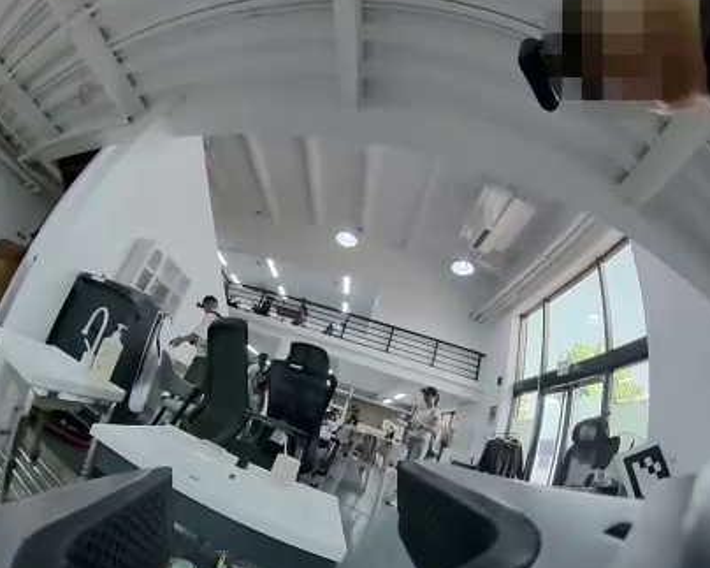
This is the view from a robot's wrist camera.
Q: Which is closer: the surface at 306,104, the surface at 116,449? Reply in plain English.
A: The surface at 116,449 is closer to the camera.
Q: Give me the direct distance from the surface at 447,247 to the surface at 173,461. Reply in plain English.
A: Close to 7.22 m.
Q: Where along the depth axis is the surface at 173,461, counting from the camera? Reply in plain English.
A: 0.49 m from the camera.
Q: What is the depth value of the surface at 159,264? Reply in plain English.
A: Close to 2.64 m.
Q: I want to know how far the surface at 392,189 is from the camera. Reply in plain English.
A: I'd say 6.29 m.
